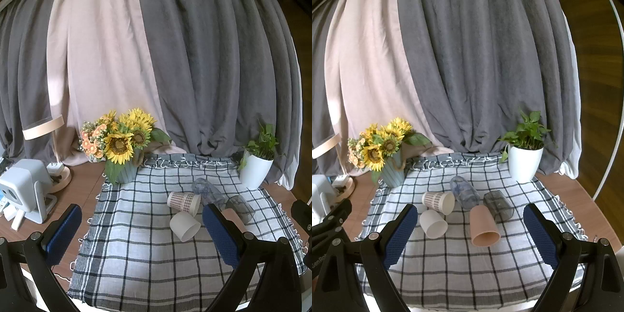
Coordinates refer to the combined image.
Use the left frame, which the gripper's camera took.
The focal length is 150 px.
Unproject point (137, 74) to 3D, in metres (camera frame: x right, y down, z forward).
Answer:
(-0.062, -0.313, 0.500)

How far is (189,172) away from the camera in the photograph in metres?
0.641

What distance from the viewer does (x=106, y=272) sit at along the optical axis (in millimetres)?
259

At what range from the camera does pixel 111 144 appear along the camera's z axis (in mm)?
418

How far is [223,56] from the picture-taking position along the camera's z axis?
0.441m

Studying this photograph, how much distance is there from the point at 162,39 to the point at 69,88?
44.6 cm

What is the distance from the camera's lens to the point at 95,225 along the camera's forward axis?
1.267 ft

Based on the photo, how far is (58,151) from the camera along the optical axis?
0.618 m

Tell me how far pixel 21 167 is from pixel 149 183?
1.582 feet

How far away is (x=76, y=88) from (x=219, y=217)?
2.099ft

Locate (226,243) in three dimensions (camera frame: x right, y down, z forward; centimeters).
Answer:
(4.3, 5.0, 6.8)

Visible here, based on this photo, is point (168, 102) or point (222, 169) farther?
point (222, 169)

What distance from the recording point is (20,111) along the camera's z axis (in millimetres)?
485

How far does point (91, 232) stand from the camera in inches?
14.36

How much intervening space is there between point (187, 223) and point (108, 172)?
291 millimetres

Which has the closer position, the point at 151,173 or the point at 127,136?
the point at 127,136

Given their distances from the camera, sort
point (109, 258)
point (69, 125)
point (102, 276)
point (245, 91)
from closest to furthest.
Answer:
point (102, 276) → point (109, 258) → point (245, 91) → point (69, 125)
